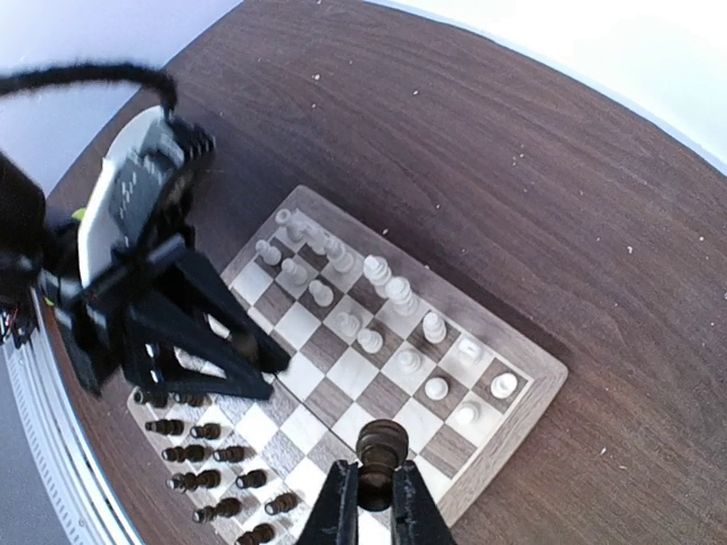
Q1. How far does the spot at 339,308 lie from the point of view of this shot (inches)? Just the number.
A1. 12.0

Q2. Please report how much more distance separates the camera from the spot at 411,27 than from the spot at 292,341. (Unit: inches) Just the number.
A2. 5.9

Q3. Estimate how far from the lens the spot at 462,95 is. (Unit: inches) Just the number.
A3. 15.3

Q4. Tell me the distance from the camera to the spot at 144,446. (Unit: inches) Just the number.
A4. 12.8

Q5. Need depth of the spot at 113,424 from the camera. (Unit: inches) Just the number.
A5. 13.6

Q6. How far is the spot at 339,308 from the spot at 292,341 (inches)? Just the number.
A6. 1.8

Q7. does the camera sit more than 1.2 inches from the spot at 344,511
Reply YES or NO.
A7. YES

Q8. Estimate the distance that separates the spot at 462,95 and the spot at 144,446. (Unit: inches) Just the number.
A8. 20.0

